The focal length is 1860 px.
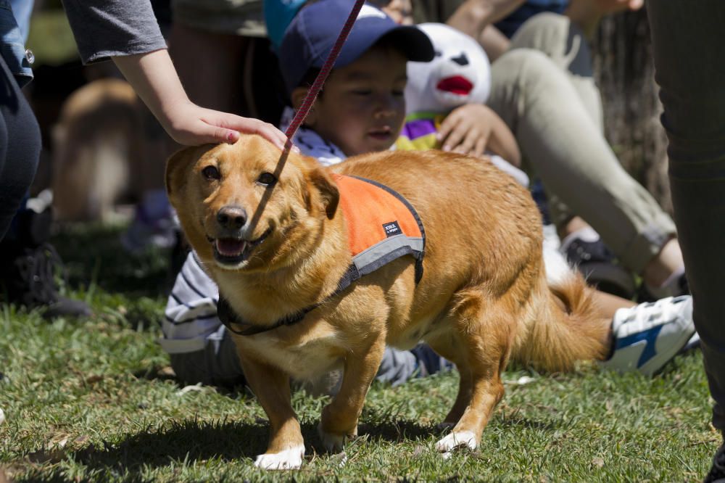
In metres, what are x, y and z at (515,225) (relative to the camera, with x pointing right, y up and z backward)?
(0.48, 0.05, -5.86)

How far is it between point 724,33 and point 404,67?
125 inches

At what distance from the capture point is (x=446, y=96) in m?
8.17

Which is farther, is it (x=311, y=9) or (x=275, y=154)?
(x=311, y=9)

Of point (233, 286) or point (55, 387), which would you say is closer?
point (233, 286)

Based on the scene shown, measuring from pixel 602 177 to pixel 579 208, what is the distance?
228mm

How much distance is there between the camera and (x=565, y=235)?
10008 mm

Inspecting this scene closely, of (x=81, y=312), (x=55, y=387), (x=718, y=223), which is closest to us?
(x=718, y=223)

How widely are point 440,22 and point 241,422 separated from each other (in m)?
5.49

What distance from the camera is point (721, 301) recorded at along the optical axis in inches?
168

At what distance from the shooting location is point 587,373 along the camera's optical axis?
23.9 feet

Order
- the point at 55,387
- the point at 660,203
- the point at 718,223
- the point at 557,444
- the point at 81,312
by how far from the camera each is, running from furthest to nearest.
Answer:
the point at 660,203 → the point at 81,312 → the point at 55,387 → the point at 557,444 → the point at 718,223

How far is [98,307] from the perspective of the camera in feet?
29.2

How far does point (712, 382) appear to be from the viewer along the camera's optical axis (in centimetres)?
441

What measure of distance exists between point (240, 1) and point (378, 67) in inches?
72.7

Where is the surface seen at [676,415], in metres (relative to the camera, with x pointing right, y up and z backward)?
(1.08, -0.60, -6.41)

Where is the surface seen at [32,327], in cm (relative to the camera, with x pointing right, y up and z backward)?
(-141, -37, -796)

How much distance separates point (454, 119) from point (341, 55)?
129 cm

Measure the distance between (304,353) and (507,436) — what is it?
947 mm

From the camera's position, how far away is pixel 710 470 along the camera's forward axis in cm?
441

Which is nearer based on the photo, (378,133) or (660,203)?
(378,133)

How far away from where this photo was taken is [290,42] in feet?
23.4

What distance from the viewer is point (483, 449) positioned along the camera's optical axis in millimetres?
5332
